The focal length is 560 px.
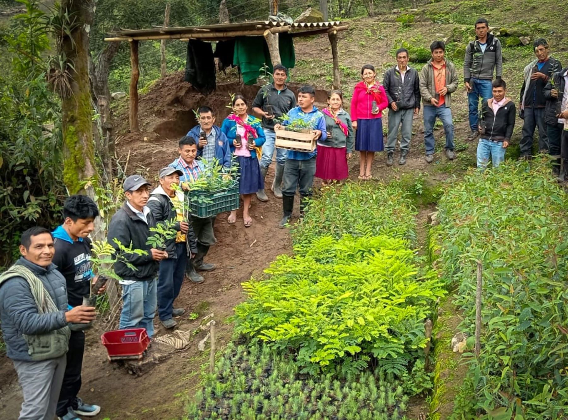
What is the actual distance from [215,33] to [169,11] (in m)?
6.12

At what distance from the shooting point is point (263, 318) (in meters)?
5.04

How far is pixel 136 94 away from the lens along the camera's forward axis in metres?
11.3

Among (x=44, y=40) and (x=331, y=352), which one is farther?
(x=44, y=40)

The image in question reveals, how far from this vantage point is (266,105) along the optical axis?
8727 mm

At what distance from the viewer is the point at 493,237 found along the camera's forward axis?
4.65 m

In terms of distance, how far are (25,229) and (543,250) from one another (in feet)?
22.7

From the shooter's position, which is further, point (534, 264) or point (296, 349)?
point (296, 349)

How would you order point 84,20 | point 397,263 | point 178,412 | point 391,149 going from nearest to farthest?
1. point 178,412
2. point 397,263
3. point 84,20
4. point 391,149

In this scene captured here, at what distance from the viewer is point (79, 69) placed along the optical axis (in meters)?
6.86

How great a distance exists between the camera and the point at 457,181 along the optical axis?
820cm

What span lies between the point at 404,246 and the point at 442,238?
0.43 m

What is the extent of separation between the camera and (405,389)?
14.6 feet

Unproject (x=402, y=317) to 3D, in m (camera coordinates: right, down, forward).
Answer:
(1.01, 0.92, 4.75)

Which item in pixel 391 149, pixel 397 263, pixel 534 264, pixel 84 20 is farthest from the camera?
pixel 391 149

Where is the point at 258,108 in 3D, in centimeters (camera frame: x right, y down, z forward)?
(-39, -157, 862)

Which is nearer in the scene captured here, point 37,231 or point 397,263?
point 37,231

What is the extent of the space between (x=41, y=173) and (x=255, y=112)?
3249mm

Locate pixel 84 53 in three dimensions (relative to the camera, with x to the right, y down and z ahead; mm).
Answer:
(-2469, -1933, 6867)

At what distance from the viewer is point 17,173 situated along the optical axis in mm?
7902

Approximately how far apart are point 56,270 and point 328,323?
2.25 m

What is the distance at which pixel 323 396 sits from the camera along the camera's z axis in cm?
432

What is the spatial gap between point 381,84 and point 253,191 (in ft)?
9.96
